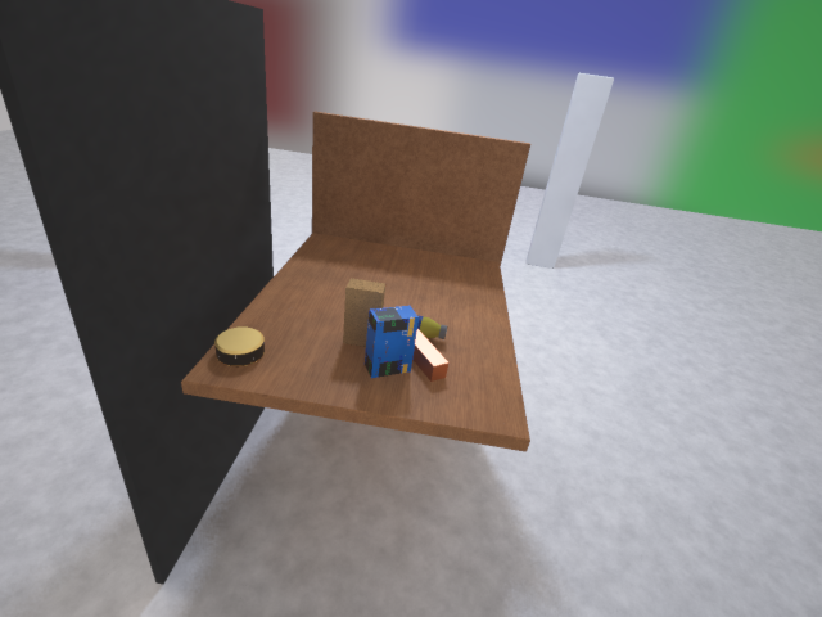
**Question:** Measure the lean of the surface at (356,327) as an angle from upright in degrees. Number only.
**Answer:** 0

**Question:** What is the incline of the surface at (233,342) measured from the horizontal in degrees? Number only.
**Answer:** 0

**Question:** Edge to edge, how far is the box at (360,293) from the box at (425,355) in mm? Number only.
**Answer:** 47

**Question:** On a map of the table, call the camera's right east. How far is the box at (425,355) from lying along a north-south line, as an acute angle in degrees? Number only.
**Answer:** 33

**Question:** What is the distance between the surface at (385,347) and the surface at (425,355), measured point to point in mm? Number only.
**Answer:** 88

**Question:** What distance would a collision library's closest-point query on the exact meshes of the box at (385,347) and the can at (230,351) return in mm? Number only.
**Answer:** 190

